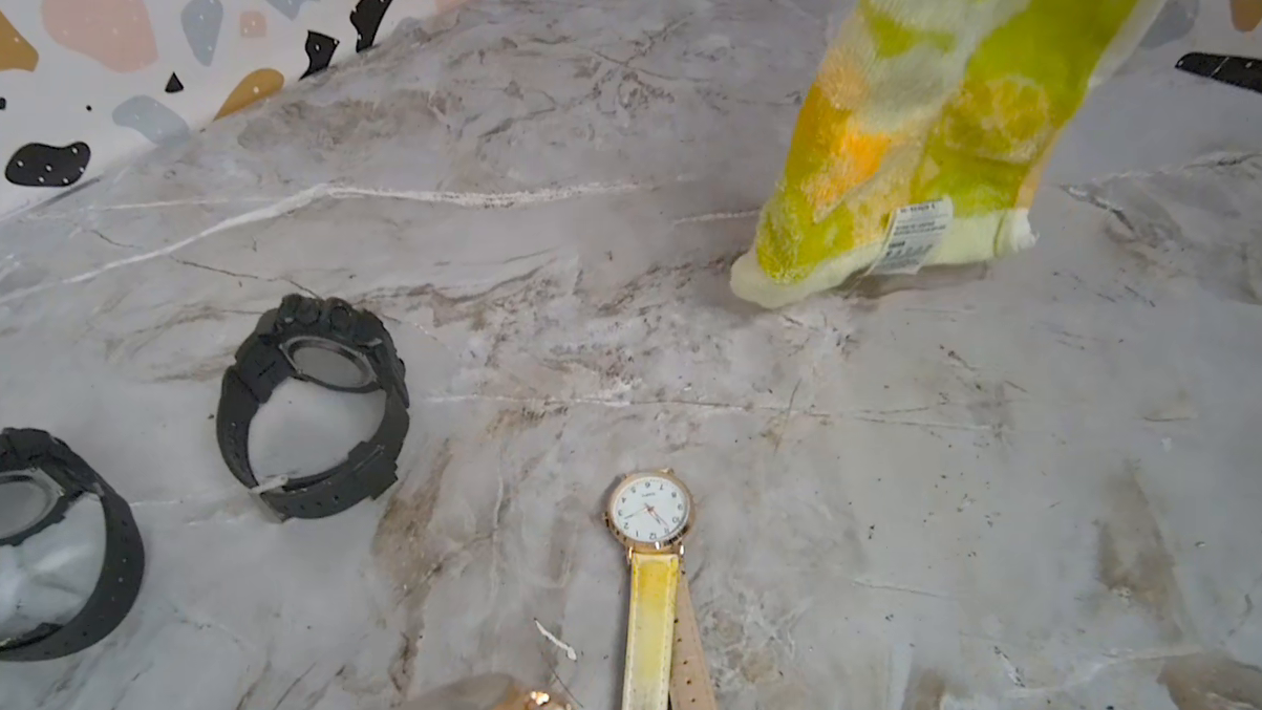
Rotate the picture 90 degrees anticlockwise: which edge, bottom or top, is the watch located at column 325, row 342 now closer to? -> bottom
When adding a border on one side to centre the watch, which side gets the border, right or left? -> left
